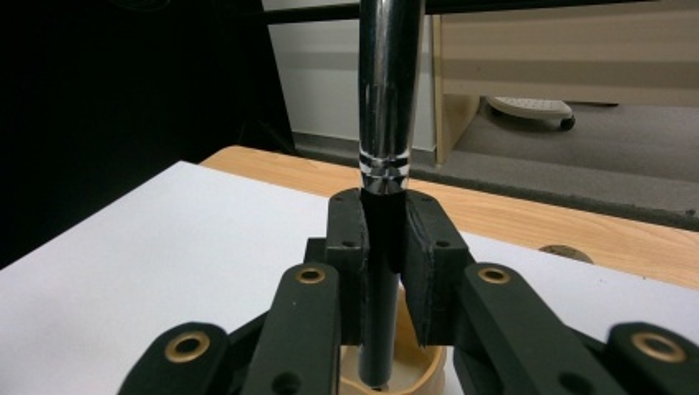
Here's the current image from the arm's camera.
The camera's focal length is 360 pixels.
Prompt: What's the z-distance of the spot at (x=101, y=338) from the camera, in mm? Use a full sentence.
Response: The camera is separated from the spot at (x=101, y=338) by 312mm.

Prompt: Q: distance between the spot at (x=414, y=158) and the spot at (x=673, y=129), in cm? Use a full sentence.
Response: The 3D distance between the spot at (x=414, y=158) and the spot at (x=673, y=129) comes to 109.3cm.

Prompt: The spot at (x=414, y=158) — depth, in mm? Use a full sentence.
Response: From where the picture was taken, the spot at (x=414, y=158) is about 1585mm away.

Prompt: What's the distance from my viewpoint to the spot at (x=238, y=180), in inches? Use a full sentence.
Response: The spot at (x=238, y=180) appears at a camera distance of 19.7in.

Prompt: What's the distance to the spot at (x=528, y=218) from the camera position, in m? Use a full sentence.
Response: The estimated depth of the spot at (x=528, y=218) from the camera is 0.378m.

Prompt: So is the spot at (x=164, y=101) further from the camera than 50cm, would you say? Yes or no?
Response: yes

